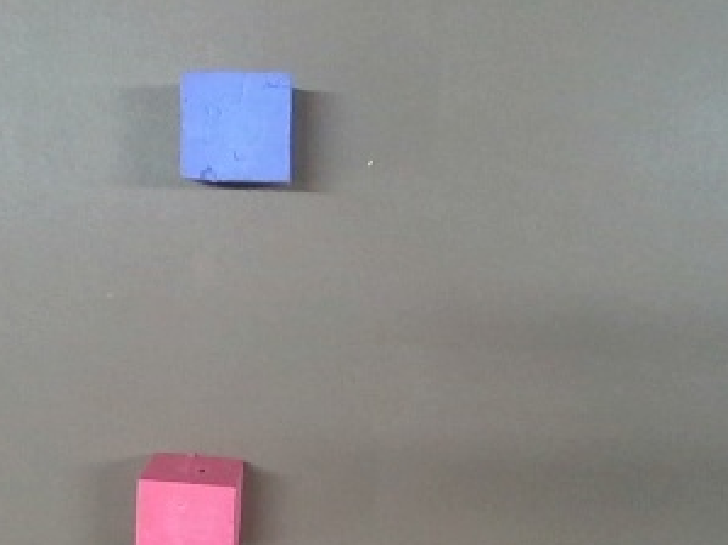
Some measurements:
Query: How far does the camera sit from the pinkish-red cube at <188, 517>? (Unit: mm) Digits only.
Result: 552
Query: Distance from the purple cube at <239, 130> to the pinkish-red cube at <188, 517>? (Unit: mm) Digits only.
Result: 229
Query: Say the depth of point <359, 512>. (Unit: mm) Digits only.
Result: 617
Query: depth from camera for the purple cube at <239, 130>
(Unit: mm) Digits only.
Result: 537
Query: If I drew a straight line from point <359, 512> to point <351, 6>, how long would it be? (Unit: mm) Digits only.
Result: 320
